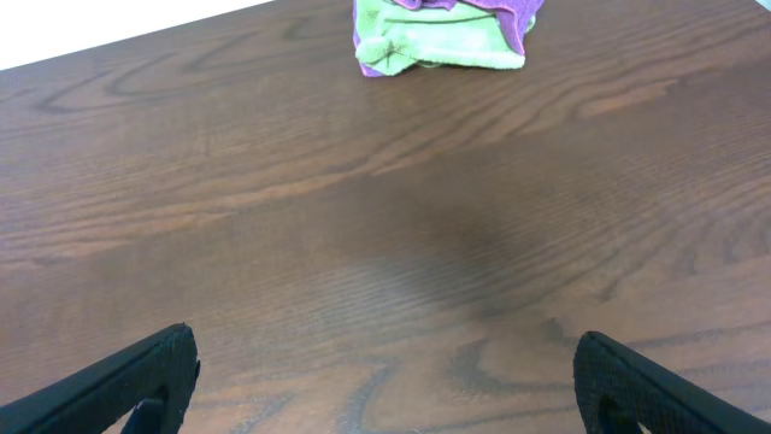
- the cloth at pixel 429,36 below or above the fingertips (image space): above
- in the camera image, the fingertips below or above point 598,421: above
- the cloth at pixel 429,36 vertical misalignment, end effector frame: 7.2 centimetres up
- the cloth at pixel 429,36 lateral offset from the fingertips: 4.7 centimetres right
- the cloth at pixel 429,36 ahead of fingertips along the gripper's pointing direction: 38.1 centimetres
